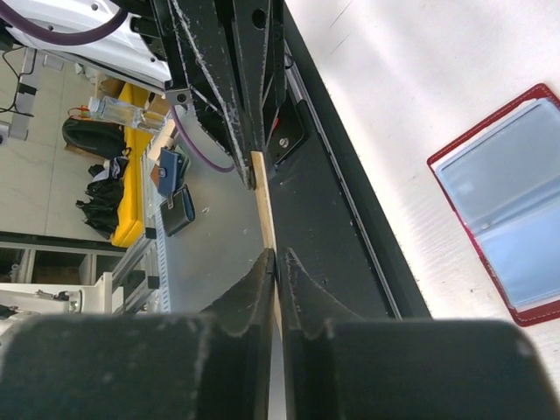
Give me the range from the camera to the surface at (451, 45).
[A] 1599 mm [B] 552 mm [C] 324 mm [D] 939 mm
C
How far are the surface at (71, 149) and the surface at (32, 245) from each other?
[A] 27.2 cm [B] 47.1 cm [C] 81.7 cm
C
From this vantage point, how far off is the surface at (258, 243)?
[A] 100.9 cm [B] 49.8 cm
B
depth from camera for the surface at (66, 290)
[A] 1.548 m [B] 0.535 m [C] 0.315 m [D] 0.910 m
D
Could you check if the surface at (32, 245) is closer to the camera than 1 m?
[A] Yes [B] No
B
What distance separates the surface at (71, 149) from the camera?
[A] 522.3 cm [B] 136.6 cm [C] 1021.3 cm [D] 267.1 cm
D
